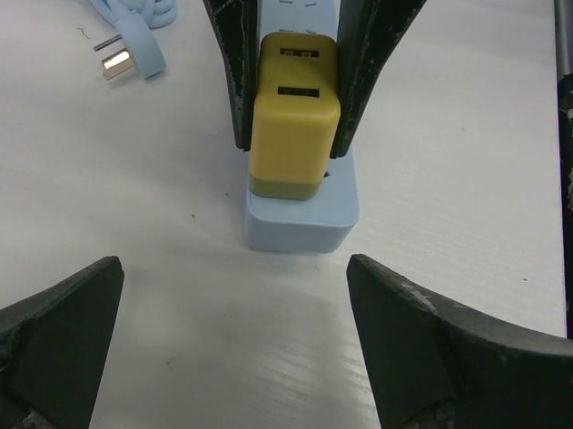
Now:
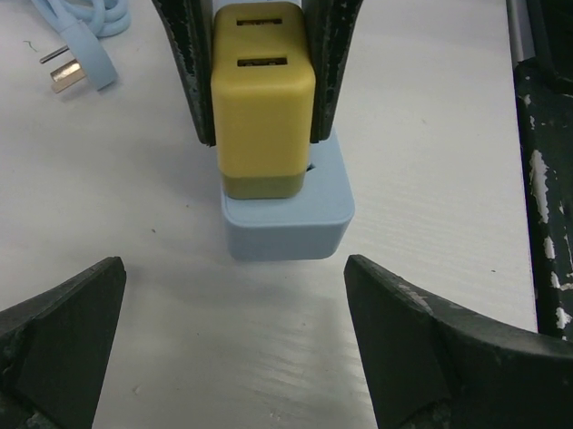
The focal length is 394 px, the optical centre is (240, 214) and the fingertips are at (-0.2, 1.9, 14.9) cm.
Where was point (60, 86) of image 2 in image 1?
[111, 73]
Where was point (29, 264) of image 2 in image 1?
[74, 238]
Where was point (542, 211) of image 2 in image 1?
out of view
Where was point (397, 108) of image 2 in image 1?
[437, 115]
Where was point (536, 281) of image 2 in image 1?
[568, 293]
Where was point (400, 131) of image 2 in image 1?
[438, 137]
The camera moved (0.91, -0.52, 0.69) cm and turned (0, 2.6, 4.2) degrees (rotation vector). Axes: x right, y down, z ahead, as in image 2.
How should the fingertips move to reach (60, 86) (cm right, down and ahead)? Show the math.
In image 1: (111, 73)
Lens distortion: small
Without the rotation = (111, 73) rotated by (0, -2.6, -4.2) degrees = (81, 81)
Shift in x = 81 − 60 = 21 px
Pixels from centre = 81 − 240 = -159 px
Depth = (focal length × move right − pixels from centre × move ahead) / shift = (394 × 0.91 − (-159) × 0.69) / 21 = (358.54 − (-109.71)) / 21 = 468.25 / 21 = 22.3 cm
Right of the camera = (x − centre x) × depth / focal length = (60 − 240) × 22.3 / 394 = -10.2 cm
Down from the camera = (y − centre y) × depth / focal length = (86 − 214) × 22.3 / 394 = -7.2 cm
From the fingertips = (right, down, depth) − fingertips = (-10.2, -7.2, 22.3) − (-0.2, 1.9, 14.9) = (-10.0, -9.1, 7.4) cm
Between the fingers? no
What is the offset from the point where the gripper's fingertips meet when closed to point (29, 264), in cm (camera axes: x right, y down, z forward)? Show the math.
In image 1: (74, 238)
Lens distortion: small
Without the rotation = (74, 238) rotated by (0, -2.6, -4.2) degrees = (55, 251)
Shift in x = 55 − 29 = 26 px
Pixels from centre = 55 − 240 = -185 px
Depth = (focal length × move right − pixels from centre × move ahead) / shift = (394 × 0.91 − (-185) × 0.69) / 26 = (358.54 − (-127.65)) / 26 = 486.19 / 26 = 18.7 cm
Right of the camera = (x − centre x) × depth / focal length = (29 − 240) × 18.7 / 394 = -10.0 cm
Down from the camera = (y − centre y) × depth / focal length = (264 − 214) × 18.7 / 394 = 2.4 cm
From the fingertips = (right, down, depth) − fingertips = (-10.0, 2.4, 18.7) − (-0.2, 1.9, 14.9) = (-9.8, 0.5, 3.8) cm
Between the fingers? no
